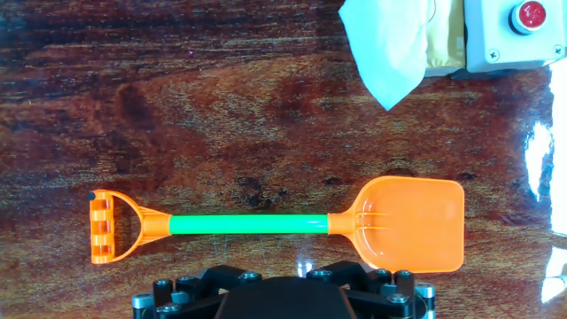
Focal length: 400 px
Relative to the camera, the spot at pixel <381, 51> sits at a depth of 38.6 cm.
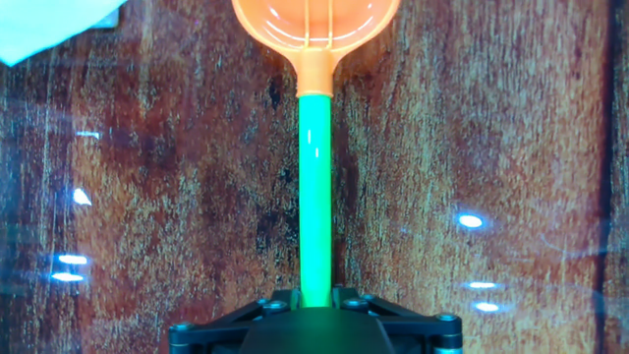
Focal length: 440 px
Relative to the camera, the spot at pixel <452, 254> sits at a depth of 28.2 cm.
